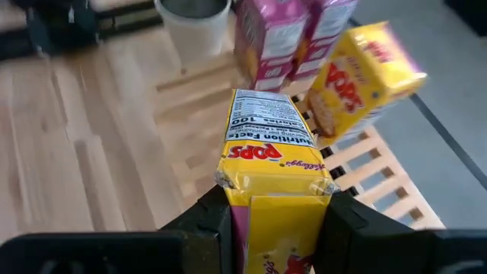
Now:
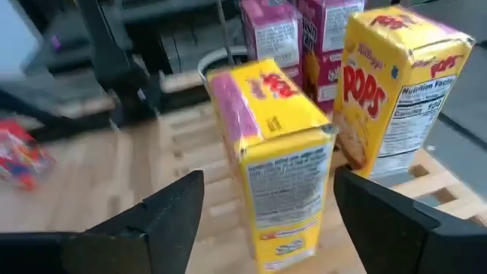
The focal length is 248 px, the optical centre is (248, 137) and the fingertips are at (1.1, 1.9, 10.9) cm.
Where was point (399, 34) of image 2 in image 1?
[385, 69]
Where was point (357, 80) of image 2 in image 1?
[340, 78]
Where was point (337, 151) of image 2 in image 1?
[309, 119]
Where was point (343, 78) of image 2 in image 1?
[328, 70]
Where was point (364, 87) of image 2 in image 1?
[346, 87]
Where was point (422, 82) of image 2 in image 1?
[389, 102]
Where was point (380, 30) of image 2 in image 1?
[371, 58]
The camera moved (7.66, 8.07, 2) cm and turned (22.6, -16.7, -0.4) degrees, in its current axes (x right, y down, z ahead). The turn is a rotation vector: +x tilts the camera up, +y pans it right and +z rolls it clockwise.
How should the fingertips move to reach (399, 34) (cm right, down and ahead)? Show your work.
Match in image 1: (385, 69)
Lens distortion: small
With the camera's turn undone = (385, 69) rotated by (-22.6, 16.7, 0.4) degrees = (494, 167)
Parallax in y = 167 − 34 = 133 px
Pixels from centre = 167 − 137 = 30 px
Depth = (focal length × move down − pixels from centre × move ahead) ÷ parallax = (248 × 8.07 − 30 × 2) ÷ 133 = (2001.36 − 60) ÷ 133 = 1941.36 ÷ 133 = 14.6 cm
Right of the camera ≈ 9.0 cm
Down from the camera ≈ -6.2 cm
Offset = (right, down, depth) − fingertips = (9.0, -6.2, 14.6) − (1.1, 1.9, 10.9) = (7.9, -8.1, 3.7) cm
Is that point where the fingertips would close? no
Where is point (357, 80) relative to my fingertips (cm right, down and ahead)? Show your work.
Match in image 1: (340, 78)
Lens distortion: small
With the camera's turn undone = (340, 78) rotated by (-22.6, 16.7, 0.4) degrees = (434, 177)
Parallax in y = 177 − 80 = 97 px
Pixels from centre = 177 − 137 = 40 px
Depth = (focal length × move down − pixels from centre × move ahead) ÷ parallax = (248 × 8.07 − 40 × 2) ÷ 97 = (2001.36 − 80) ÷ 97 = 1921.36 ÷ 97 = 19.8 cm
Right of the camera = (x − centre x) × depth ÷ focal length = (357 − 248) × 19.8 ÷ 248 = 8.7 cm
Down from the camera = (y − centre y) × depth ÷ focal length = (80 − 137) × 19.8 ÷ 248 = -4.6 cm
Offset = (right, down, depth) − fingertips = (8.7, -4.6, 19.8) − (1.1, 1.9, 10.9) = (7.6, -6.5, 8.9) cm
Is that point where the fingertips would close? no
